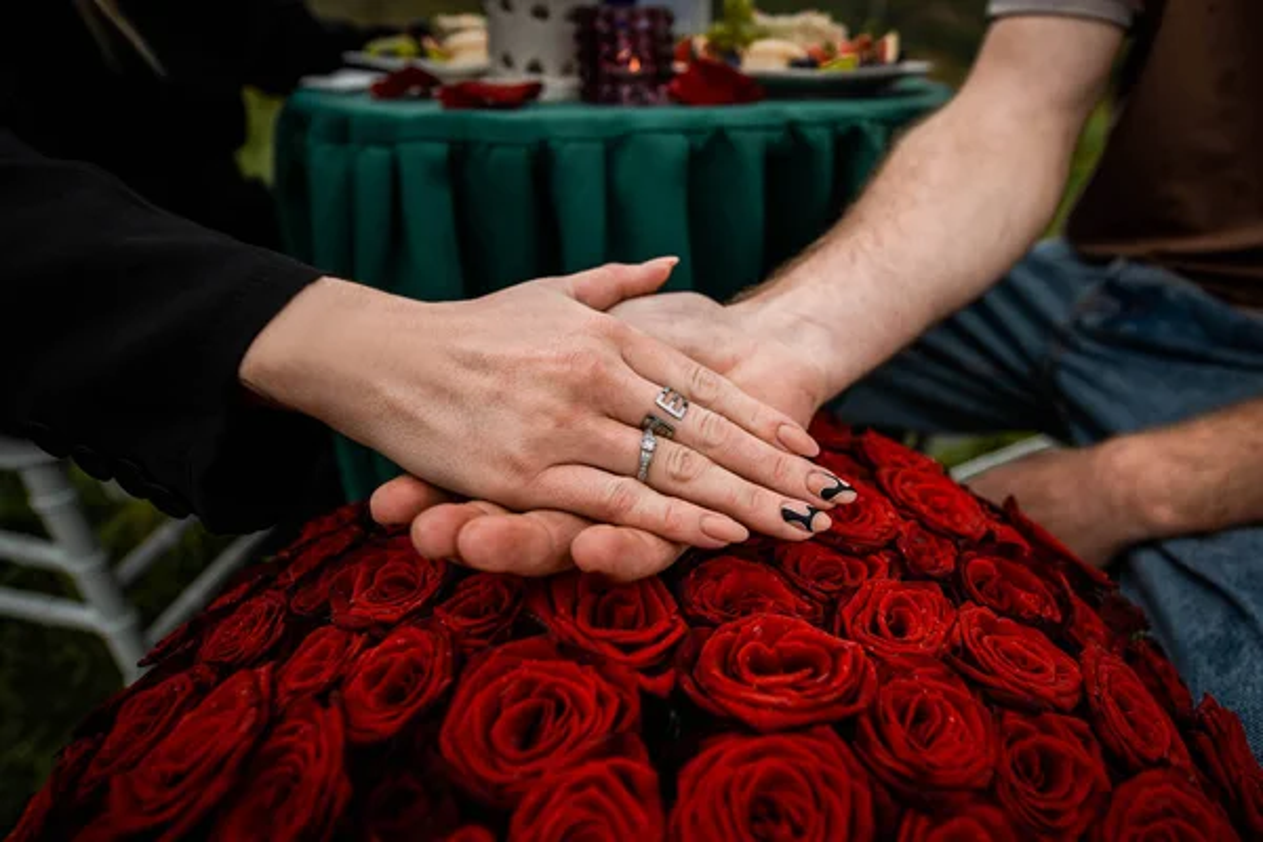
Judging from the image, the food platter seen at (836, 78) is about 0.23 m long.
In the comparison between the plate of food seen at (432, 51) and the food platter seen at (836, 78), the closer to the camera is the food platter.
